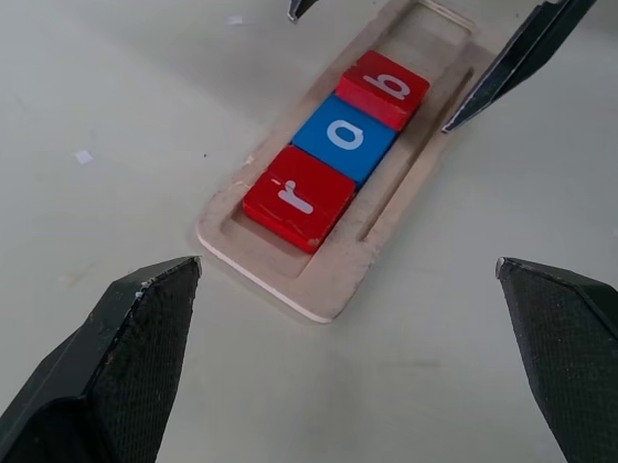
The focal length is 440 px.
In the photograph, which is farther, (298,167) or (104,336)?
(298,167)

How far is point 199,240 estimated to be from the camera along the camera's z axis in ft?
0.514

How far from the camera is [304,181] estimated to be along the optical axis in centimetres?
16.1

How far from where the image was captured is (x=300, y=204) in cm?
15.6

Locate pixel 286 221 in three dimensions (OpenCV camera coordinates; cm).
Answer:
(-0.8, -0.4, 15.3)

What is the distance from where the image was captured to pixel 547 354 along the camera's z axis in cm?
8.2

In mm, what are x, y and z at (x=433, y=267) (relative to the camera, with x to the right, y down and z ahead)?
(45, 13, 159)

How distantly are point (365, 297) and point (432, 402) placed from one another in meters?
0.040

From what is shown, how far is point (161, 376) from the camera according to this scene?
77mm

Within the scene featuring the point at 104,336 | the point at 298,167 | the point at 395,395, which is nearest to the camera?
the point at 104,336

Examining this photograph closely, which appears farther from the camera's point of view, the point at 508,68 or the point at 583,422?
the point at 508,68

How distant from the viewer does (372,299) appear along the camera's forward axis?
0.501 ft

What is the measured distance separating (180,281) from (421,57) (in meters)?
0.168

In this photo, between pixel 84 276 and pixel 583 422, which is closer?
pixel 583 422

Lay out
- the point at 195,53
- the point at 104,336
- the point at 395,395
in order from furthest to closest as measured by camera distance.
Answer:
the point at 195,53 > the point at 395,395 > the point at 104,336

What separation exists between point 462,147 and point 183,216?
118 millimetres

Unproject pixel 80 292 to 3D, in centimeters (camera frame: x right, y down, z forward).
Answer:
(-7.6, 2.0, 14.4)

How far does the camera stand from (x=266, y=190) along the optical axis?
6.19 inches

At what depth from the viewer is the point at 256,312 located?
0.147 meters

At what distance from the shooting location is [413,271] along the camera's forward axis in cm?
15.8

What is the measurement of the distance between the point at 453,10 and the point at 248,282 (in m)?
0.174

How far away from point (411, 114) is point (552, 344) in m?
0.120

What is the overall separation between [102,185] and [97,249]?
2.6cm
